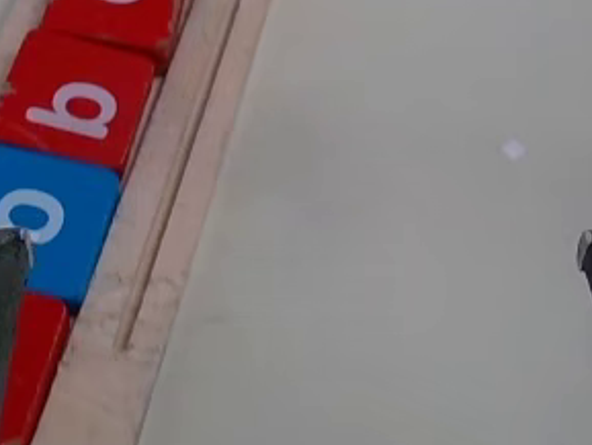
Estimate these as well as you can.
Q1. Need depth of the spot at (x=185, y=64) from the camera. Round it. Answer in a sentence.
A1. The estimated depth of the spot at (x=185, y=64) from the camera is 18 cm.

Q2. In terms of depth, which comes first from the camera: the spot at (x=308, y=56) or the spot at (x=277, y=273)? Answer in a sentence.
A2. Weighing the spot at (x=308, y=56) against the spot at (x=277, y=273) for camera distance, the nearer is the spot at (x=277, y=273).

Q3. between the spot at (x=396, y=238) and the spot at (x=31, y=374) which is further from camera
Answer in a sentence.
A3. Comparing how far the spot at (x=396, y=238) and the spot at (x=31, y=374) are from the camera, the farther is the spot at (x=396, y=238).

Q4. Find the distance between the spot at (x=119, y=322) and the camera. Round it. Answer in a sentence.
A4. In this image, the depth of the spot at (x=119, y=322) is roughly 15 cm.

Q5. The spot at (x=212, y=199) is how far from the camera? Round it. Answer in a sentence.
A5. In camera coordinates, the spot at (x=212, y=199) has a depth of 17 cm.

